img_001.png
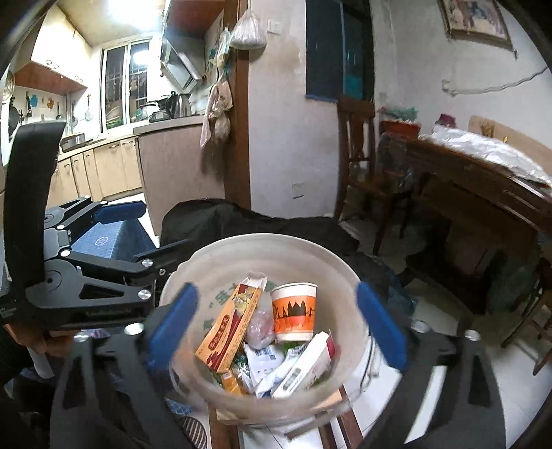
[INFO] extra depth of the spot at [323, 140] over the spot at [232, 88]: 35 cm
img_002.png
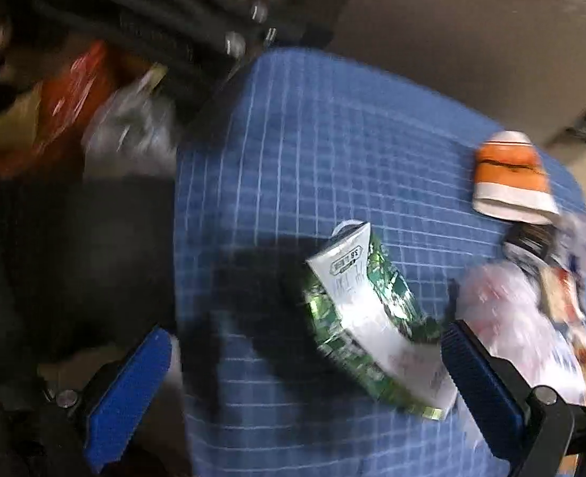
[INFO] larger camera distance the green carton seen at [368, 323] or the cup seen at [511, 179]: The cup
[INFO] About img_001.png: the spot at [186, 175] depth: 114 cm
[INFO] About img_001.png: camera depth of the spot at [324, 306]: 30 cm
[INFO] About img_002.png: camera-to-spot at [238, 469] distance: 14 cm
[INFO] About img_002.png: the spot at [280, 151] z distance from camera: 23 cm
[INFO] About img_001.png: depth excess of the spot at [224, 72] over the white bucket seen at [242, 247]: 52 cm
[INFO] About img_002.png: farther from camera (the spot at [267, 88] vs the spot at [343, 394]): The spot at [267, 88]
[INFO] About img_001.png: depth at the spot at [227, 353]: 24 cm
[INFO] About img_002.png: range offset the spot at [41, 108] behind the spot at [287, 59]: 15 cm
